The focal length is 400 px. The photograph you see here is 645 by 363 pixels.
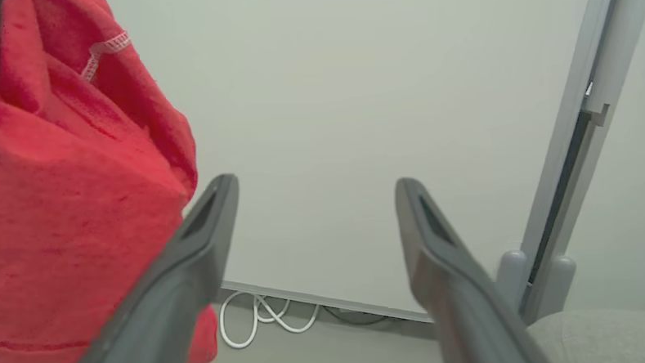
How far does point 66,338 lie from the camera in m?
0.15

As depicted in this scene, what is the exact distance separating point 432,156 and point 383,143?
0.08 meters

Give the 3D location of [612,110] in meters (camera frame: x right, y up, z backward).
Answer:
(0.418, 0.102, -0.565)

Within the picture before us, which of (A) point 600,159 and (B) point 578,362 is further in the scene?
(A) point 600,159

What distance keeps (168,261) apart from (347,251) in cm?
66.8

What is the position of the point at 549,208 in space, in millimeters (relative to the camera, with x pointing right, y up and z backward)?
(364, -44, -640)

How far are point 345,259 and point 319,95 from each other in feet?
1.00

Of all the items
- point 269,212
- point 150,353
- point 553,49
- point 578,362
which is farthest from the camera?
point 269,212

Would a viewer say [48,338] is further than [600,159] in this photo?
No

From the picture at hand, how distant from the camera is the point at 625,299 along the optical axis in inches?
26.67

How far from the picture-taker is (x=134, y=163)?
0.555 feet

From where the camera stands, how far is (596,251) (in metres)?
0.65

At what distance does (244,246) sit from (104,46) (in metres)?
0.62

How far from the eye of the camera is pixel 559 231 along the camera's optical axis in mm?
653

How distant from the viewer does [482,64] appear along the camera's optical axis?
571 mm

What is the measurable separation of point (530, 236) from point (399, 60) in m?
0.37

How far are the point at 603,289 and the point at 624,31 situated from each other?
42.3 cm

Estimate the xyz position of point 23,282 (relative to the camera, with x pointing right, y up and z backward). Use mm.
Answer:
(-106, -36, -138)

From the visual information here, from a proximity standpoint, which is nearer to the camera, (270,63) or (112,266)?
(112,266)

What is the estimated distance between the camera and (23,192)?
0.428 ft

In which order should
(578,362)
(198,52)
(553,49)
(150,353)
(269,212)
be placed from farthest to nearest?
(269,212), (198,52), (553,49), (578,362), (150,353)

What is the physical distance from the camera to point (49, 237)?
0.14 m

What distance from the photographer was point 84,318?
6.07 inches
